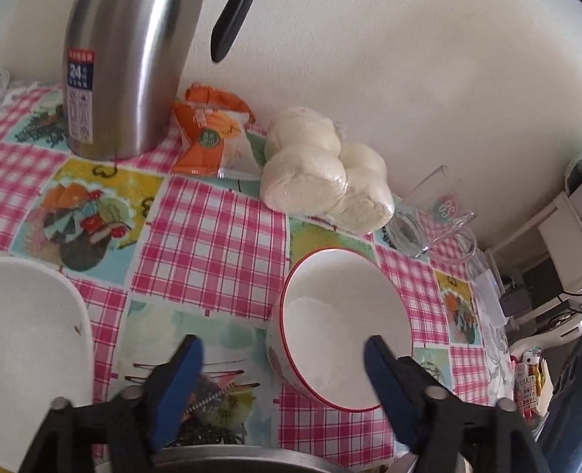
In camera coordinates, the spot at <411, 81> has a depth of 0.313 m.
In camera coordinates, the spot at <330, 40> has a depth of 0.277 m.
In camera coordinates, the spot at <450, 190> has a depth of 0.271 m.
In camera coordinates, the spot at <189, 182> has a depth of 0.245 m.
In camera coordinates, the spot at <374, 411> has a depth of 0.198 m.
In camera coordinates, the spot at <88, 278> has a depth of 0.155 m.
